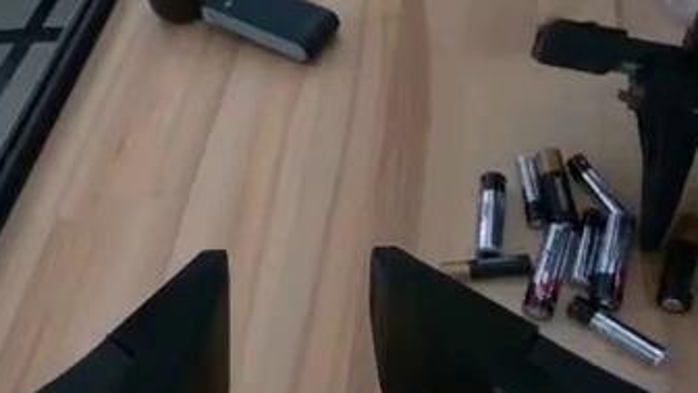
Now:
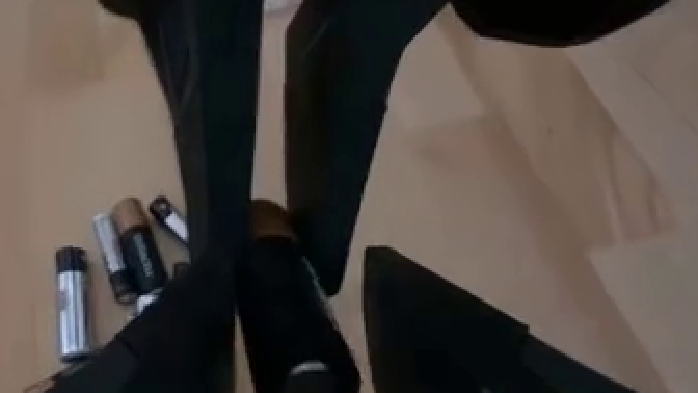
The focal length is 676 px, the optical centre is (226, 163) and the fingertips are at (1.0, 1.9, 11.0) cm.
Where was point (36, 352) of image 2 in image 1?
[452, 241]
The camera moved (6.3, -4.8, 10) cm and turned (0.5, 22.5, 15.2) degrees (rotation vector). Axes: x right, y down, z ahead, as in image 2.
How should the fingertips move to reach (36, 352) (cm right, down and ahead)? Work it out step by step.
Same point in image 1: (452, 241)
Lens distortion: small
Without the rotation = (452, 241) rotated by (-0.5, -22.5, -15.2) degrees = (194, 218)
Disparity in x = 194 - 36 = 158 px
Pixels from centre = 194 - 226 = -32 px
Depth = (focal length * move right - pixels from centre * move ahead) / disparity = (676 * 6.3 - (-32) * 10) / 158 = (4258.8 - (-320)) / 158 = 4578.8 / 158 = 29.0 cm
Right of the camera = (x - centre x) * depth / focal length = (36 - 226) * 29.0 / 676 = -8.2 cm
Down from the camera = (y - centre y) * depth / focal length = (352 - 163) * 29.0 / 676 = 8.1 cm
Offset = (right, down, depth) - fingertips = (-8.2, 8.1, 29.0) - (1.0, 1.9, 11.0) = (-9.2, 6.2, 18.0) cm
Would closing now pinch that exact spot? no
